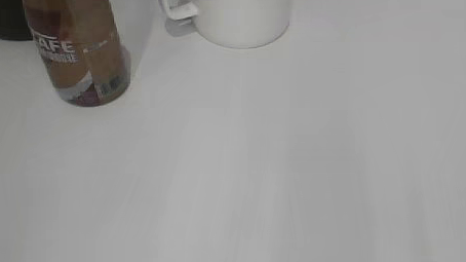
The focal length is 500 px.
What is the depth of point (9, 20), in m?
0.40
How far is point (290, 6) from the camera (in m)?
0.44
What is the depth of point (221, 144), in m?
0.36
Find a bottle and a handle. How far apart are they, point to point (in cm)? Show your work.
Bottle: at (69, 16), depth ≈ 32.1 cm
Handle: at (185, 11), depth ≈ 41.2 cm
Difference across the image ≈ 6.6 cm
Depth difference = 41.2 - 32.1 = 9.1 cm
Distance = sqrt(difference across the image^2 + depth difference^2) = sqrt(6.6^2 + 9.1^2) = 11.2 cm
